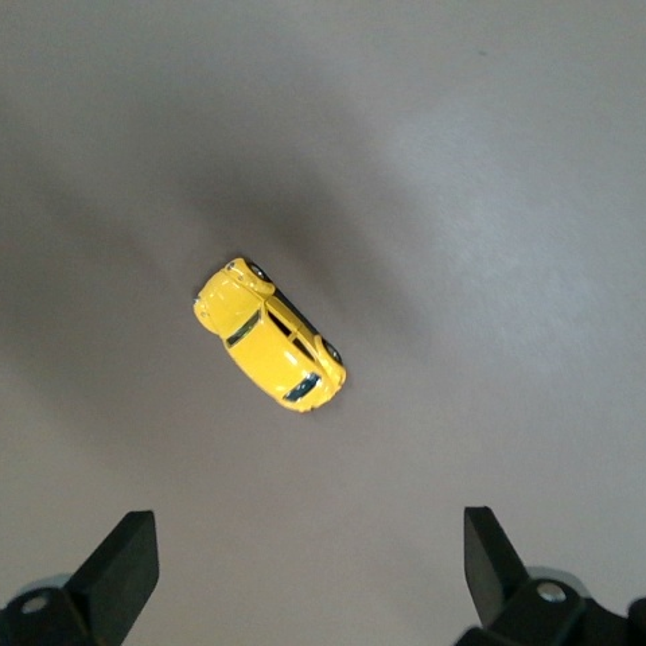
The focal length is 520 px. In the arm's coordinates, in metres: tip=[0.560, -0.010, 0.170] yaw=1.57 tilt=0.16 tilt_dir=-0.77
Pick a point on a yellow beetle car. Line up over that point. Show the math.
Yellow beetle car: pixel (269, 339)
Where the gripper would land: (355, 359)
Gap right in the image ≈ -0.045 m
Gap up in the image ≈ 0.021 m
Image right, in the arm's axes = (cos(yaw), sin(yaw)) = (cos(1.57), sin(1.57)) = (0.001, 1.000)
Image up, in the arm's axes = (-sin(yaw), cos(yaw)) = (-1.000, 0.001)
Move = gap right * image right + gap up * image up = -0.045 * (0.001, 1.000) + 0.021 * (-1.000, 0.001) = (-0.021, -0.045) m
Goal = tip + move = (0.560, -0.010) + (-0.021, -0.045) = (0.539, -0.055) m
Distance to move = sqrt((-0.021)^2 + (-0.045)^2) = 0.050 m
Lined up to begin with (within 0.02 m)? 0.050 >= 0.02, so no
